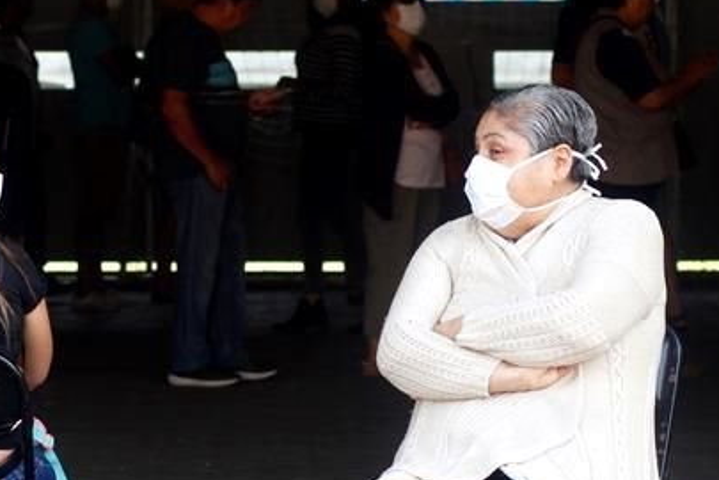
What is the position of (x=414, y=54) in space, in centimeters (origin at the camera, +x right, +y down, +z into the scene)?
(23, -77, 1243)

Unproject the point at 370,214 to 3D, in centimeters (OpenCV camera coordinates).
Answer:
(4, -11, 1253)

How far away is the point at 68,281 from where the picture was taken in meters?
18.5

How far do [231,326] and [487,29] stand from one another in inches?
246

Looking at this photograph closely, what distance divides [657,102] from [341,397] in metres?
1.92

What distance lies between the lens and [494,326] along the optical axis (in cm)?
560

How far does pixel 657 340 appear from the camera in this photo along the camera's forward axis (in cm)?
570

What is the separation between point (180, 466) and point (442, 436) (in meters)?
4.78

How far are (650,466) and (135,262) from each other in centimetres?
1299

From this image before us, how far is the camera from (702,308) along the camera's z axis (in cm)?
1722

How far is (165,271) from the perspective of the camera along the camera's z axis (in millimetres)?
17576

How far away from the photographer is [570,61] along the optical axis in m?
11.8

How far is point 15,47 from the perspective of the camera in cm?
1261

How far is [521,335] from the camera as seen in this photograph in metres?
5.57

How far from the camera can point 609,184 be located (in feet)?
38.4

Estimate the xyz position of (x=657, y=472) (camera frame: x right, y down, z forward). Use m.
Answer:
(0.57, 0.44, 5.74)

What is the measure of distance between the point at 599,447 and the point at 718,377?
791cm
